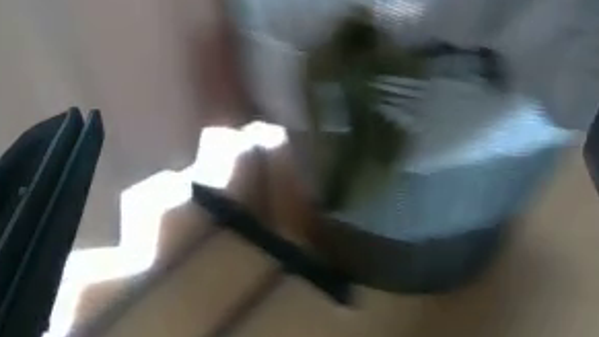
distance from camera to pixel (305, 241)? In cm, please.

about 114.4 centimeters

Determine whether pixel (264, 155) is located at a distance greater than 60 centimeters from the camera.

yep

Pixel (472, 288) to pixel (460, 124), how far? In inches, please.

about 15.7 inches

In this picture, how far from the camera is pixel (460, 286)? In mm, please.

about 1103 millimeters

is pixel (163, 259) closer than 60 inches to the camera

yep

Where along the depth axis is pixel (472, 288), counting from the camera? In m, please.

about 1.105 meters

